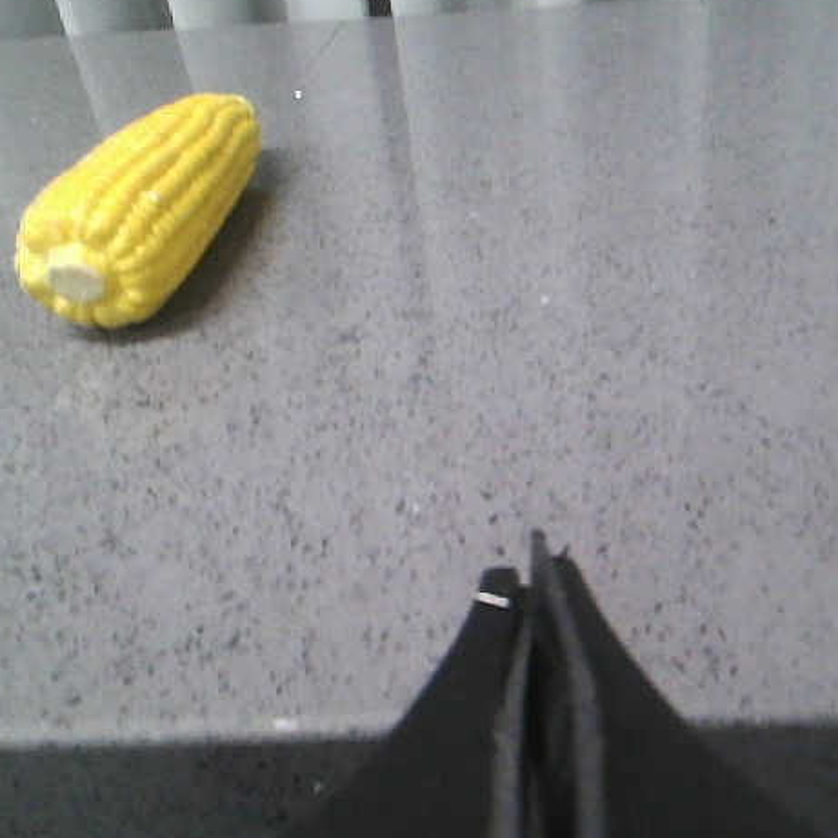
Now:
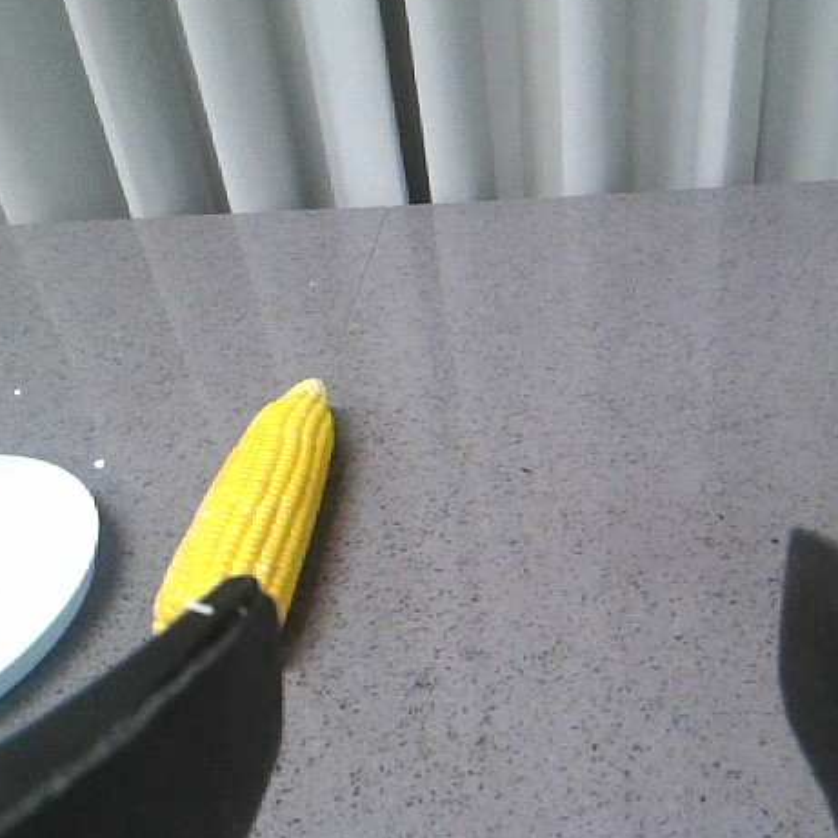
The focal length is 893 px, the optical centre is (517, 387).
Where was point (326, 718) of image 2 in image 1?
[226, 366]
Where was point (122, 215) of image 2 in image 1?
[56, 33]
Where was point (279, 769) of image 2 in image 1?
[161, 406]
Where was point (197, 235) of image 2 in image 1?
[134, 43]
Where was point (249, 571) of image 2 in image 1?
[133, 194]
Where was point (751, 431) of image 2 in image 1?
[744, 147]
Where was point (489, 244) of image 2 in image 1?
[455, 39]
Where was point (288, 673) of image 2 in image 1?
[187, 332]
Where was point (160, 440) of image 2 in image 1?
hidden
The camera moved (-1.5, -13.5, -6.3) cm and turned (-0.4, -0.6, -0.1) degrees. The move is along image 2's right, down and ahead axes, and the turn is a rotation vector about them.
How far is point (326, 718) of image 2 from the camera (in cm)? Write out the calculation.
Same point in image 1: (226, 366)
Lens distortion: small
Without the rotation = (226, 366) rotated by (0.4, 0.6, 0.1) degrees = (236, 359)
Shift in y = 359 - 718 = -359 px
Pixels from centre = 359 - 387 = -28 px
Depth = (focal length * move down - pixels from centre * move ahead) / shift = (893 * (-13.5) - (-28) * (-6.3)) / (-359) = (-12055.5 - 176.4) / (-359) = -12231.9 / (-359) = 34.1 cm
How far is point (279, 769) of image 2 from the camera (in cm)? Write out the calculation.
Same point in image 1: (161, 406)
Lens distortion: small
Without the rotation = (161, 406) rotated by (0.4, 0.6, 0.1) degrees = (172, 399)
Shift in y = 399 - 769 = -370 px
Pixels from centre = 399 - 387 = 12 px
Depth = (focal length * move down - pixels from centre * move ahead) / shift = (893 * (-13.5) - 12 * (-6.3)) / (-370) = (-12055.5 - (-75.6)) / (-370) = -11979.9 / (-370) = 32.4 cm
